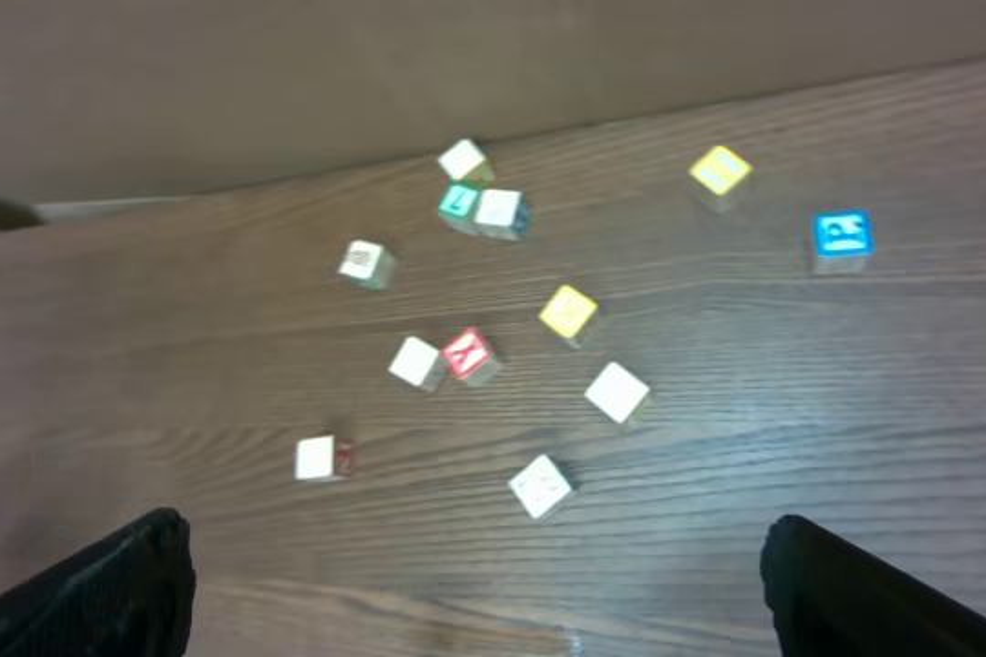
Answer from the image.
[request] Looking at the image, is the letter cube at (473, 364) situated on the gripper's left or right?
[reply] Left for the letter cube at (473, 364).
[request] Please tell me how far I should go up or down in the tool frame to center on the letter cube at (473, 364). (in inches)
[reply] The gripper's vertical error to the letter cube at (473, 364), expressed in its own frame, is 5.2 in down.
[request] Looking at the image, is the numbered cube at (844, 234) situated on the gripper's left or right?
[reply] Right for the numbered cube at (844, 234).
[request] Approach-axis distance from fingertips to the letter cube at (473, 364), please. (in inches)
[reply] Roughly 12.1 in.
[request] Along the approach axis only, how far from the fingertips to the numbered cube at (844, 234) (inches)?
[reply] Still 11.3 in.
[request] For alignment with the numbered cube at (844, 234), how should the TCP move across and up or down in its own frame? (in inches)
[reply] Move 8.6 in to the right and 1.2 in down.
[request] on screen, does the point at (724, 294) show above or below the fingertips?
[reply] The point at (724, 294) appears above the fingertips in the image.
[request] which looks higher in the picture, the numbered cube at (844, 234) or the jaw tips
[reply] The numbered cube at (844, 234) is higher in the picture.
